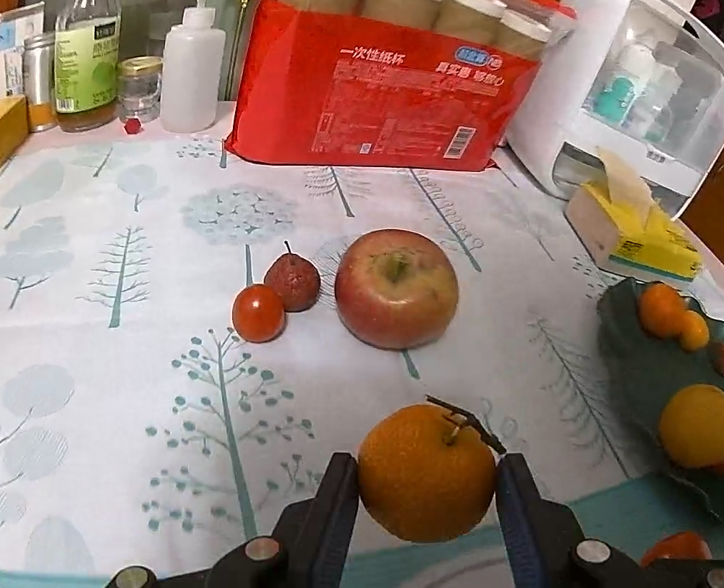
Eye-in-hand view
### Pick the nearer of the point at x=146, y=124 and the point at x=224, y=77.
the point at x=146, y=124

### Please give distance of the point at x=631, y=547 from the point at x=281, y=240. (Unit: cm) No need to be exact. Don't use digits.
twenty-nine centimetres

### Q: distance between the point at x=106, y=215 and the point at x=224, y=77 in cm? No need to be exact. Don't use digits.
thirty centimetres

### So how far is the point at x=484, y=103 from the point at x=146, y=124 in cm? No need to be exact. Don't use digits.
thirty-five centimetres

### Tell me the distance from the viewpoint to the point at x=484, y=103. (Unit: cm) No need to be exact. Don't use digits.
forty centimetres

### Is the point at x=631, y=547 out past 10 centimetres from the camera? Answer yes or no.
yes

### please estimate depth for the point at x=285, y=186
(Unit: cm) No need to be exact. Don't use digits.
thirty-six centimetres

